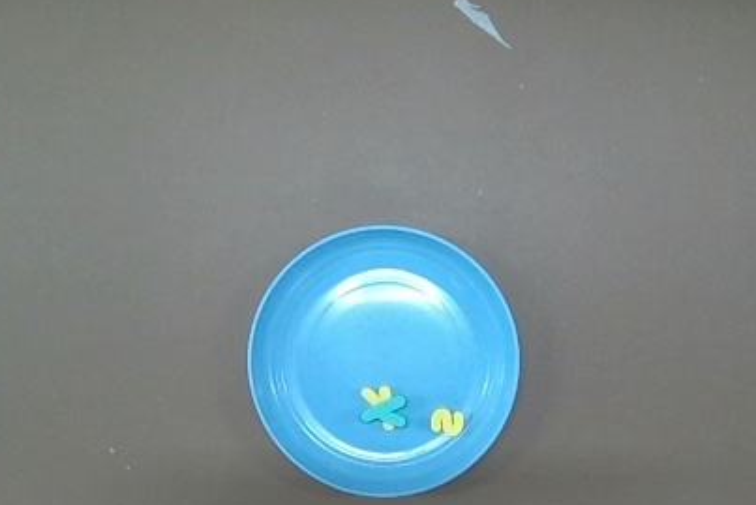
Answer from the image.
Set the gripper width for the blue plate: how wide is it?
Answer: The blue plate: about 19.7 cm.
Estimate depth: the blue plate.
Answer: 54.2 cm from the camera.
